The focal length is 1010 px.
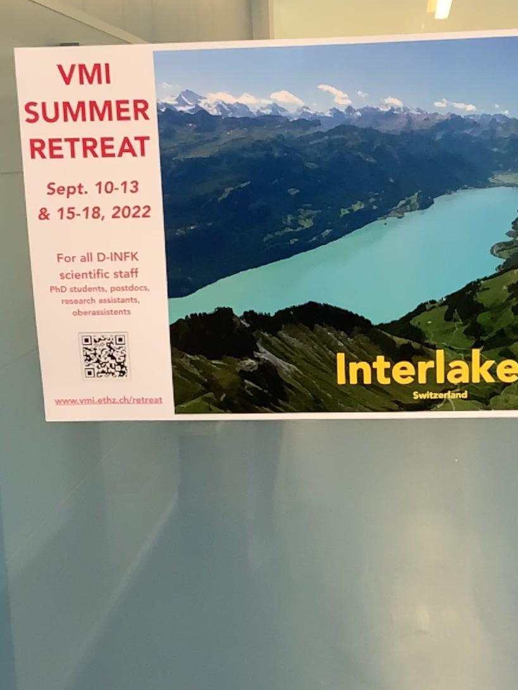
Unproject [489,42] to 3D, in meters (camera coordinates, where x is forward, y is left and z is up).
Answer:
(0.75, -0.17, 0.23)

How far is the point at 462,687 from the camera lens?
308cm

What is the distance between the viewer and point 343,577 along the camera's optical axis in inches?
154

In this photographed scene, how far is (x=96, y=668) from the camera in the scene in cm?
332

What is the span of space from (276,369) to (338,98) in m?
0.22

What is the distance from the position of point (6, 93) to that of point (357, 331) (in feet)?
6.69

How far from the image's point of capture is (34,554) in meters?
2.97

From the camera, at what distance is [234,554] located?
419cm

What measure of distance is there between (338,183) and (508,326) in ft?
0.57

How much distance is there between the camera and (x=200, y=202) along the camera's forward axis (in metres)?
0.80

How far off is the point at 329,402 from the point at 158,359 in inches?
5.6

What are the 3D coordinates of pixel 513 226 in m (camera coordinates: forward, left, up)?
(0.76, -0.20, 0.09)

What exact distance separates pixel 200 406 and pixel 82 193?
7.7 inches

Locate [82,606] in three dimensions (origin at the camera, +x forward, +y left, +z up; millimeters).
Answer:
(3333, 570, -845)

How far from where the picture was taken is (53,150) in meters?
0.80

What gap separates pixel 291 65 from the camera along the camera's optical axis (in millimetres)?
776

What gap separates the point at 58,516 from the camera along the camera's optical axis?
3.11 metres
